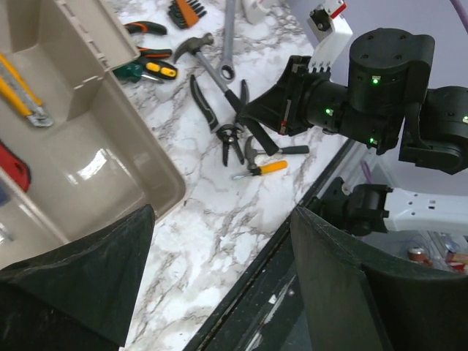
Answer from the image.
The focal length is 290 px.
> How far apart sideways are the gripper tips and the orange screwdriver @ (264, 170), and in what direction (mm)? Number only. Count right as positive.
+59
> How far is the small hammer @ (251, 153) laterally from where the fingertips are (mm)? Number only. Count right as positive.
+34
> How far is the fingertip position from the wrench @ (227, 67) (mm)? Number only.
441
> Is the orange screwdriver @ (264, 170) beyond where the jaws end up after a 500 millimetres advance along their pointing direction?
Nope
